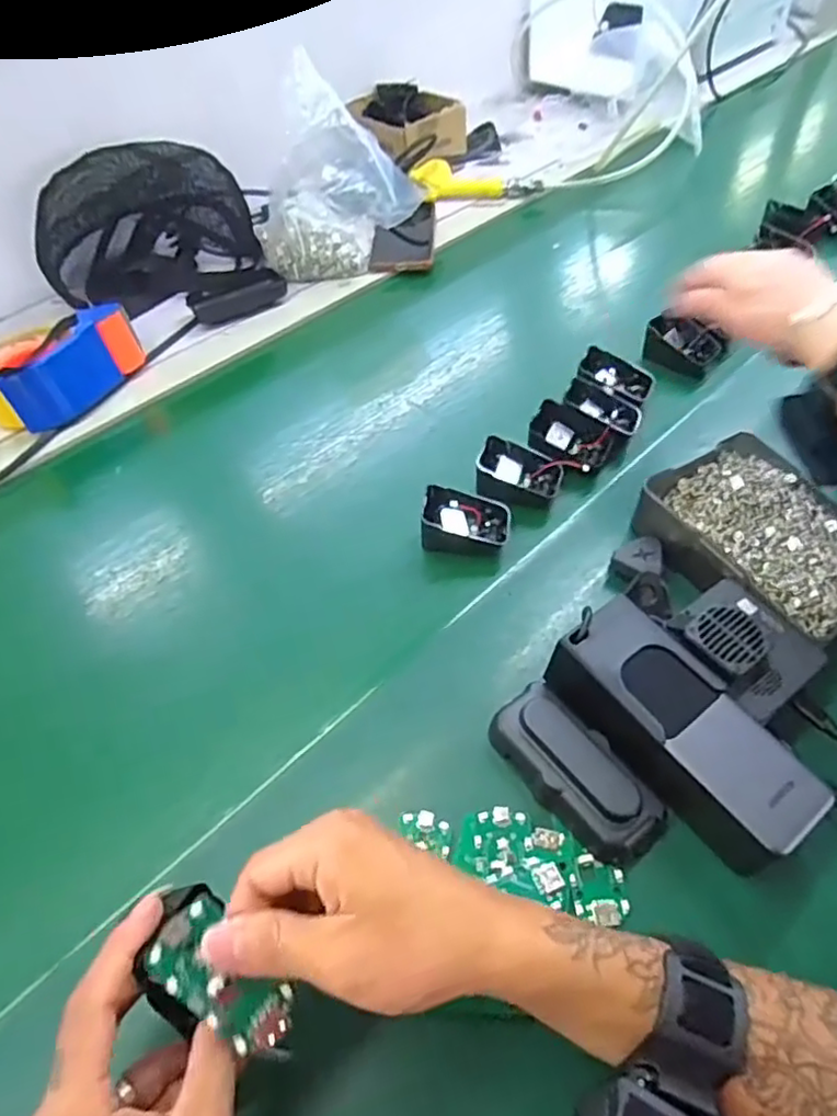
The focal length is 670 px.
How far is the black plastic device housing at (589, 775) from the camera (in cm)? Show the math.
Opposite edges: (504, 705), (649, 850)
Real size parallel to the image plane: about 12.1 cm
Apparent size = sqrt((649 - 504)^2 + (850 - 705)^2) = 205 px
Distance from the camera = focal length * real size / apparent size = 670 * 12.1 / 205 = 39.5 cm
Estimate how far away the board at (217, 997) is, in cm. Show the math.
Opposite edges: (162, 895), (289, 1056)
Real size parallel to the image plane: about 8.4 cm
Apparent size = sqrt((289 - 162)^2 + (1056 - 895)^2) = 205 px
Distance from the camera = focal length * real size / apparent size = 670 * 8.4 / 205 = 27.5 cm
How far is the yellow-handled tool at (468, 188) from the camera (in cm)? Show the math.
Opposite edges: (411, 181), (541, 181)
Real size parallel to the image plane: about 17.7 cm
Apparent size = 541 - 411 = 130 px
Distance from the camera = focal length * real size / apparent size = 670 * 17.7 / 130 = 91.2 cm
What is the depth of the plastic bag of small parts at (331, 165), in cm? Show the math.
Opposite edges: (301, 47), (301, 282)
Real size parallel to the image plane: about 25.8 cm
Apparent size = 282 - 47 = 235 px
Distance from the camera = focal length * real size / apparent size = 670 * 25.8 / 235 = 73.6 cm
